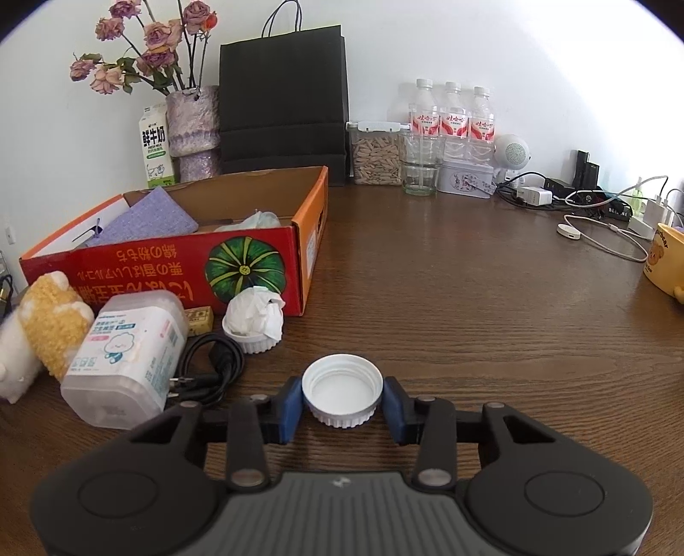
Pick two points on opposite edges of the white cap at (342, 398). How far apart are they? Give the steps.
Actual size ~ 3.7 cm
Edges: (342, 353), (342, 428)
Size in pixels = 428 - 353 = 75 px
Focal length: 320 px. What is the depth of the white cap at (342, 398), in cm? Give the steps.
Distance = focal length * actual size / size in pixels = 320 * 3.7 / 75 = 15.8 cm
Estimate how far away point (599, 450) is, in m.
0.125
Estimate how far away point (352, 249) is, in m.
0.336
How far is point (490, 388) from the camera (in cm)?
17.5
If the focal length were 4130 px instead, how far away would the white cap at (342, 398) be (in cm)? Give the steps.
Distance = focal length * actual size / size in pixels = 4130 * 3.7 / 75 = 203.7 cm
